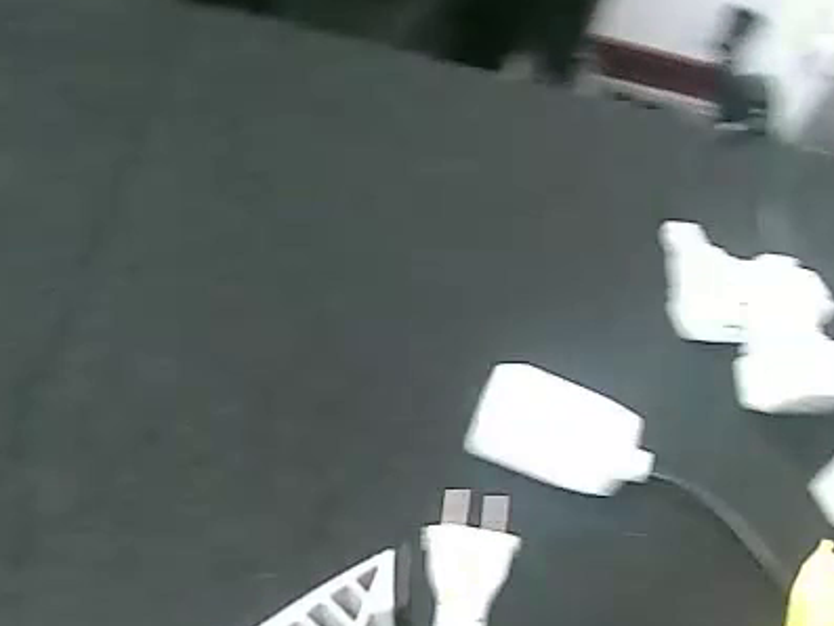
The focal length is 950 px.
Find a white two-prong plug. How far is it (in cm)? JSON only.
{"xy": [467, 557], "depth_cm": 28.7}
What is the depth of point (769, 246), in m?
0.425
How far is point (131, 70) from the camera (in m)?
0.388
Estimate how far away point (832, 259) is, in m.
0.431
